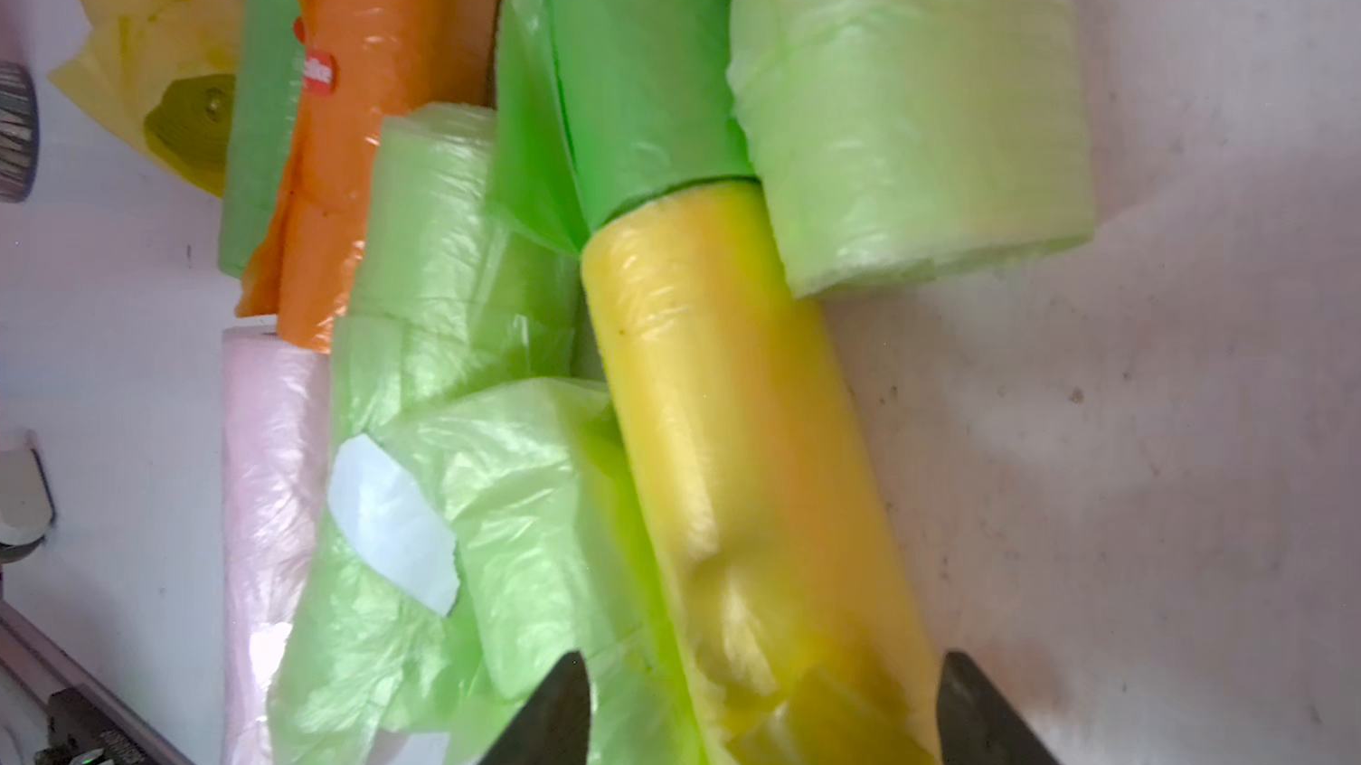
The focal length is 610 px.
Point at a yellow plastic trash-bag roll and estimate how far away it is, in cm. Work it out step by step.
Pixel: (792, 603)
Edge pixels: (664, 576), (886, 517)
Apparent size = √((886 − 664)² + (576 − 517)²) = 230 px
True size ≈ 4.2 cm
Distance = focal length × true size ÷ apparent size = 610 × 4.2 ÷ 230 = 11.1 cm
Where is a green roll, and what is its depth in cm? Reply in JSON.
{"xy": [901, 19], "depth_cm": 8.5}
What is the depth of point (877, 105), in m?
0.09
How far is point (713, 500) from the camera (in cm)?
10.8
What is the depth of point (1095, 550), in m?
0.11
